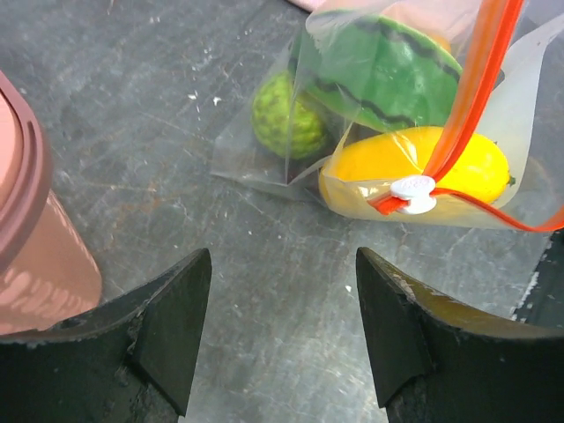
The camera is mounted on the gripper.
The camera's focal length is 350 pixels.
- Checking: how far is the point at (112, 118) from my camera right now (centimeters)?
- It's 33.0 centimeters away.
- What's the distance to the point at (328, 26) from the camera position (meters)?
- The depth is 0.222 meters.
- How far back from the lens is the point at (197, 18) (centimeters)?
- About 41.6 centimeters from the camera.
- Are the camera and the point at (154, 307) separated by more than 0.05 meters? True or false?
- True
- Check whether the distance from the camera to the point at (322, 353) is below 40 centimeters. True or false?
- True
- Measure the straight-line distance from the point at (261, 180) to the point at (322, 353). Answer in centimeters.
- Approximately 16.0 centimeters.
